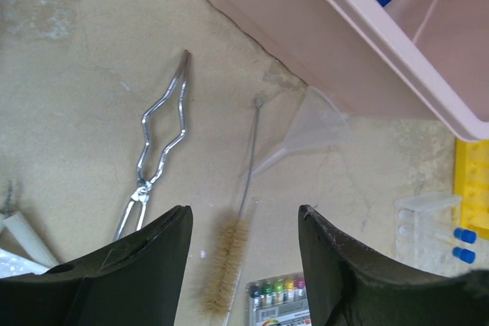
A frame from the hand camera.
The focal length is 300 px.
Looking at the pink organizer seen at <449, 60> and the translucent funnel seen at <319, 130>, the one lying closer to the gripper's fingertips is the translucent funnel.
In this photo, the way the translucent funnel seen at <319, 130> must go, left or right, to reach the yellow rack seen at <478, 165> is right.
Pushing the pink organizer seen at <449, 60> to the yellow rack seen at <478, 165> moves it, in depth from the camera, farther
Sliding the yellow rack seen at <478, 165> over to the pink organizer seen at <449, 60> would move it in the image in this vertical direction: up.
